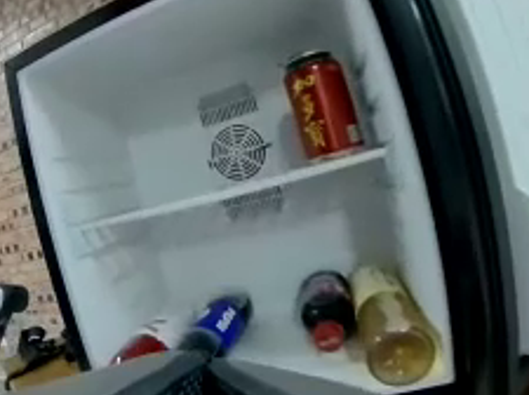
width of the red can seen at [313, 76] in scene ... 7.1 cm
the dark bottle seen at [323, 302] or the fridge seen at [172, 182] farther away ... the fridge
